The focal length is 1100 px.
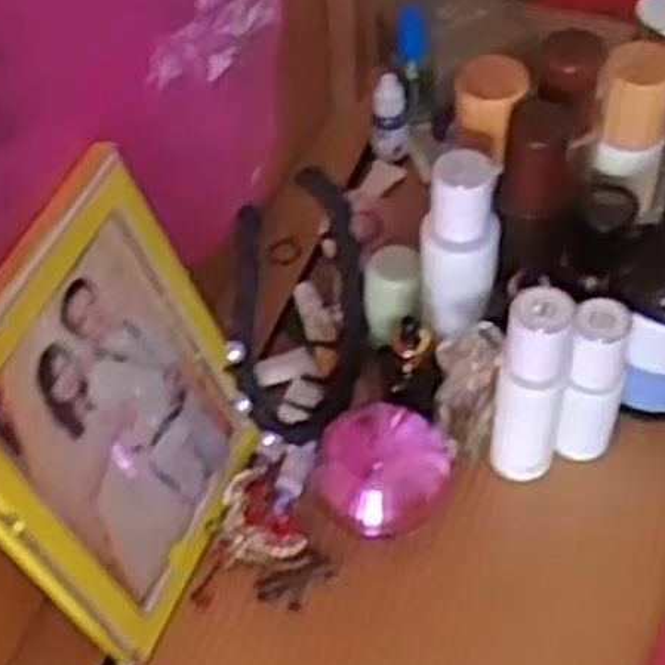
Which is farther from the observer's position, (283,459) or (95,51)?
(283,459)

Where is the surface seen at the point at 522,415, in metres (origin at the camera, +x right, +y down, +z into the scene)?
(0.101, 0.044, 0.594)

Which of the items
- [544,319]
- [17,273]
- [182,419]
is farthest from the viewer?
[182,419]

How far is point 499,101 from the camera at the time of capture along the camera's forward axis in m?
0.58

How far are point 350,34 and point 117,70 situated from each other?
0.930 ft

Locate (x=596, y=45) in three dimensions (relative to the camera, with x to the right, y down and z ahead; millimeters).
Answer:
(140, -152, 586)

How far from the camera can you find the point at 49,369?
50.2 centimetres

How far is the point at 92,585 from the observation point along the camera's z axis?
21.20 inches

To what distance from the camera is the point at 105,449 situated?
54.8 cm

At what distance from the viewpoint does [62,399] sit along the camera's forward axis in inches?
20.28

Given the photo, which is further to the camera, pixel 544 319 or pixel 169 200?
pixel 169 200

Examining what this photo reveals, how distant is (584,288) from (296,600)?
0.25m

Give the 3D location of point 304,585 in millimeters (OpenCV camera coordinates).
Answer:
(-15, 138, 604)

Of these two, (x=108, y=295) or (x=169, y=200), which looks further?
(x=169, y=200)

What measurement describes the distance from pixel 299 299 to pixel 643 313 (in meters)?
0.23

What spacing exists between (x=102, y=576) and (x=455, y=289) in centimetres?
24.6

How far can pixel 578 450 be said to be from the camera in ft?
2.09

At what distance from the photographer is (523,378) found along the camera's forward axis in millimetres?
568

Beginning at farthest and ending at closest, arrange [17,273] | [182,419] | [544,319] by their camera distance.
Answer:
[182,419] → [544,319] → [17,273]

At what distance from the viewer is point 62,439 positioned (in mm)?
513

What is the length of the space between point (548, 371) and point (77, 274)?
23.8 centimetres

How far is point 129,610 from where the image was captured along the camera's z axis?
0.56 metres
